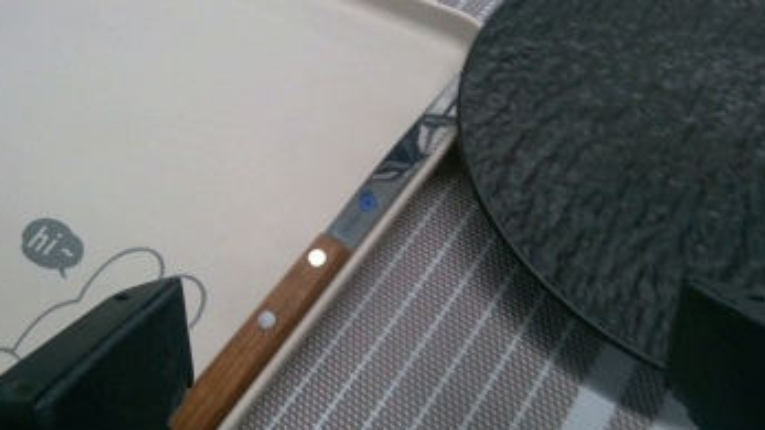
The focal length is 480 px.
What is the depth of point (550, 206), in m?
0.164
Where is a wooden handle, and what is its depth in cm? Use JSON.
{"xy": [221, 387], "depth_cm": 14.7}
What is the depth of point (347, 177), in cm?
19.5
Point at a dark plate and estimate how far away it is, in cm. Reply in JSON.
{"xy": [655, 111], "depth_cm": 18.6}
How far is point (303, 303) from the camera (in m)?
0.160
